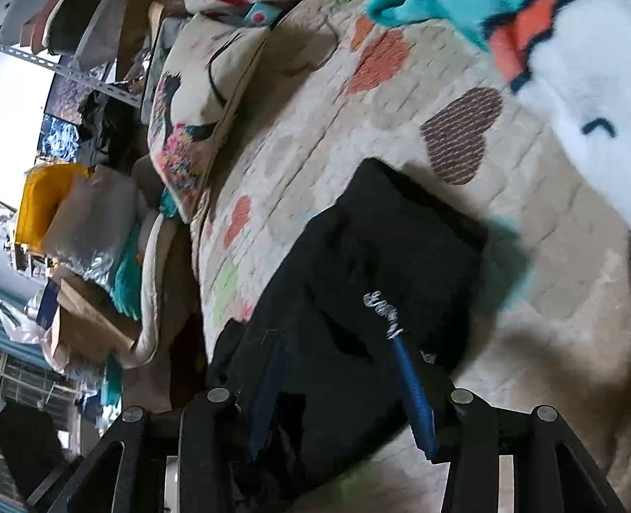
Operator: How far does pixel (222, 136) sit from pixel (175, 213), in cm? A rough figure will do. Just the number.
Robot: 26
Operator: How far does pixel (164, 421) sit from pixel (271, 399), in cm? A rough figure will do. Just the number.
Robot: 3
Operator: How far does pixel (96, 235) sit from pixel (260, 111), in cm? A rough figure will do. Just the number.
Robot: 66
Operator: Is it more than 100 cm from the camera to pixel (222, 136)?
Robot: no
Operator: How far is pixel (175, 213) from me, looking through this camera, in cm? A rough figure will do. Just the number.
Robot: 65
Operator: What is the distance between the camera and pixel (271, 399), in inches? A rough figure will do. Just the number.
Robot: 3
